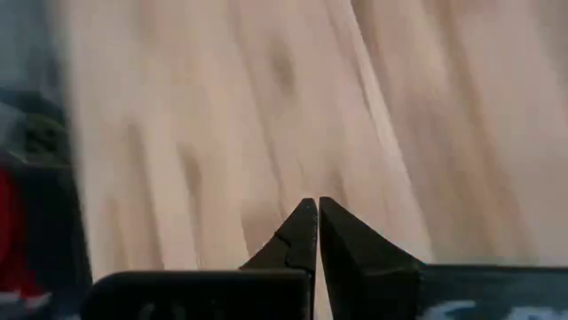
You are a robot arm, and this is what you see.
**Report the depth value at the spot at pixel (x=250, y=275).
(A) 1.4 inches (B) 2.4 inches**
A

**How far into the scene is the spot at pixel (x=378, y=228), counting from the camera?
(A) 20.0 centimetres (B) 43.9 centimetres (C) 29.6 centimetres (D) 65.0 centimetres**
A

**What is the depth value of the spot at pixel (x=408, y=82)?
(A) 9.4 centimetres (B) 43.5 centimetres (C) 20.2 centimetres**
C

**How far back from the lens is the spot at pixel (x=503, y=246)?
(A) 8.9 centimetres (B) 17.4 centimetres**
B

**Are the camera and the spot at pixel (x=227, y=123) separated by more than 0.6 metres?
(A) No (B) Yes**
A

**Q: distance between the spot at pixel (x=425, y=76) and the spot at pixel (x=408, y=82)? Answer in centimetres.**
1.1 centimetres

